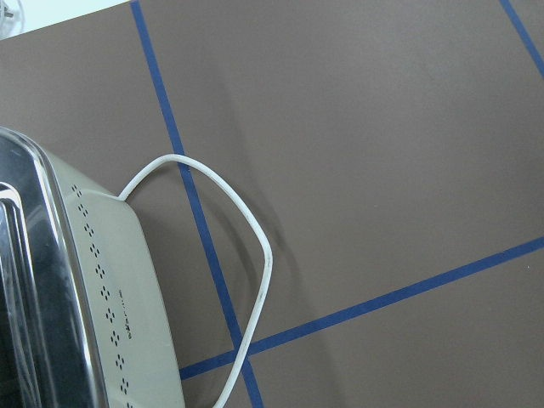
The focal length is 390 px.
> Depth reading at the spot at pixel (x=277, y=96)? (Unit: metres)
0.425
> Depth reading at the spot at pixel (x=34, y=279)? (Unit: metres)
0.199
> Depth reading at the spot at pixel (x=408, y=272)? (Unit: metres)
0.384
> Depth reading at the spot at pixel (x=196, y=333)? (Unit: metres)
0.371
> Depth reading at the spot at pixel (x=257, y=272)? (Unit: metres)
0.384
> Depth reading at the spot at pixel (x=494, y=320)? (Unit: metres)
0.373
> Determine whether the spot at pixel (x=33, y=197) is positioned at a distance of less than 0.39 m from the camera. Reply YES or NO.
YES
